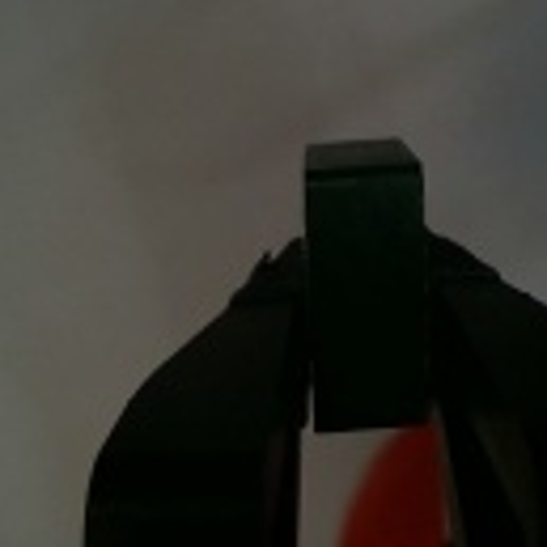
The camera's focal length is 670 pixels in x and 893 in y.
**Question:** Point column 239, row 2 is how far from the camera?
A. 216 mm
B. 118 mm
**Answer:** A. 216 mm

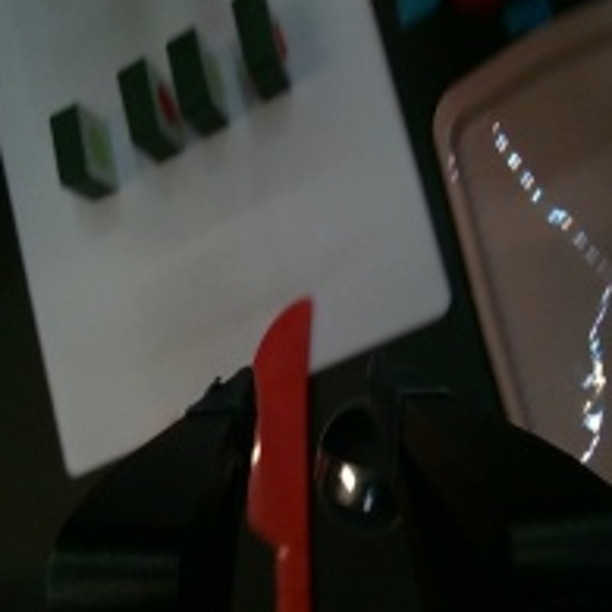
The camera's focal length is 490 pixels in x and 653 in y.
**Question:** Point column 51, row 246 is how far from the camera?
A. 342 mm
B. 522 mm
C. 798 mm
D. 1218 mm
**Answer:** A. 342 mm

